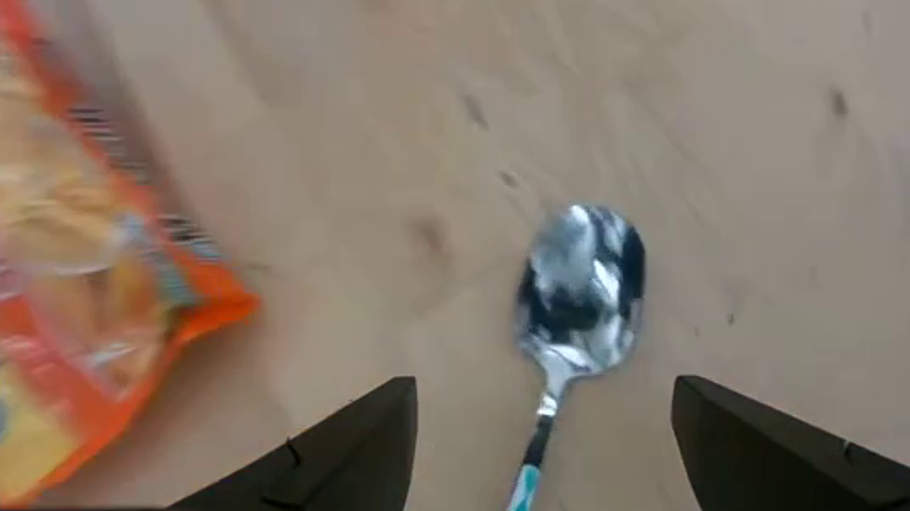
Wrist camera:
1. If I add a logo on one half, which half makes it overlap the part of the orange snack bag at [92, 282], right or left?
left
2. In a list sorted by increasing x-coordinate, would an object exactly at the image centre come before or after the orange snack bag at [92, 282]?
after
